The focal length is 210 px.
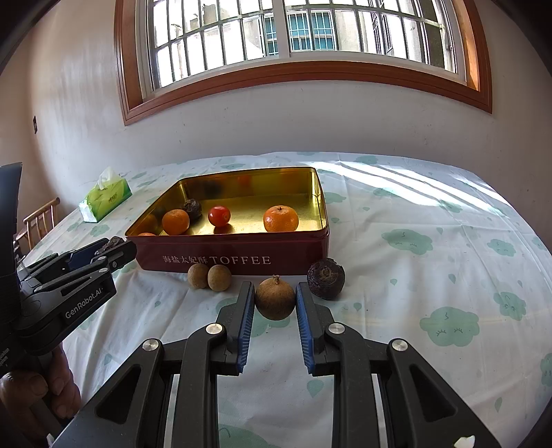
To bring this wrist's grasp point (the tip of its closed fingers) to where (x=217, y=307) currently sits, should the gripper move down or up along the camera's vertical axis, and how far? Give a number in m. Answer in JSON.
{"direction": "down", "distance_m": 0.030}

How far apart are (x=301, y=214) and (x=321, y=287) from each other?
5.61 inches

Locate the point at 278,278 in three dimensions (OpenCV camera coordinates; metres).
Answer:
(0.002, 0.026, 0.121)

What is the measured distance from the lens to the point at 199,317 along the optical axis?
173 millimetres

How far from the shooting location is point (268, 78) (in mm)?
537

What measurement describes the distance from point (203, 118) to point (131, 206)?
0.450 metres

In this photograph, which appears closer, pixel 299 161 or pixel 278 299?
pixel 278 299

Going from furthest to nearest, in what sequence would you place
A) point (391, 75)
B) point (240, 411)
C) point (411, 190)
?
point (391, 75), point (411, 190), point (240, 411)

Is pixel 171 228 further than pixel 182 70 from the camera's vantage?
No

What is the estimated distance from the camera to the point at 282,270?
0.206 meters

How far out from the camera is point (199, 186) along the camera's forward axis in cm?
35.1

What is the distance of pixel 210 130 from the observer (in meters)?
0.691

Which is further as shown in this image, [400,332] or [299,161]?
[299,161]

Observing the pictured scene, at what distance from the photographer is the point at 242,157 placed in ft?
1.885

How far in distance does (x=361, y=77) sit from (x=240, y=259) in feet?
2.061

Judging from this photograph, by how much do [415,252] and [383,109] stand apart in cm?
53.6

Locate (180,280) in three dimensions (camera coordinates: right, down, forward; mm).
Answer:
(-103, 50, 214)

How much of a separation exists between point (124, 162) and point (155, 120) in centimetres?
34.5

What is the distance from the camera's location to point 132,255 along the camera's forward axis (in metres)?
0.167

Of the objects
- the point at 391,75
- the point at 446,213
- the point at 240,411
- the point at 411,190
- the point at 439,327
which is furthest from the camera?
the point at 391,75

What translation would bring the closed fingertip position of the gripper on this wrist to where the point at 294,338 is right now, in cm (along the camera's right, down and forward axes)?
(1.4, 4.4, 2.2)

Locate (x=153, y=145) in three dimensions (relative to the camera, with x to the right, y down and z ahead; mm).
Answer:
(-546, -397, 779)

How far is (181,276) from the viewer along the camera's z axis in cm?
22.0

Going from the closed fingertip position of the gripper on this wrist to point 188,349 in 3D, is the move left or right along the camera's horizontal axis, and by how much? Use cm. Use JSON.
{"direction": "left", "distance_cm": 3.2}

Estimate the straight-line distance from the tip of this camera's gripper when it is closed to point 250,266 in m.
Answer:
0.080

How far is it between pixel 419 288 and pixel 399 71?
639 millimetres

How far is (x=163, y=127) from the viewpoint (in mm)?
716
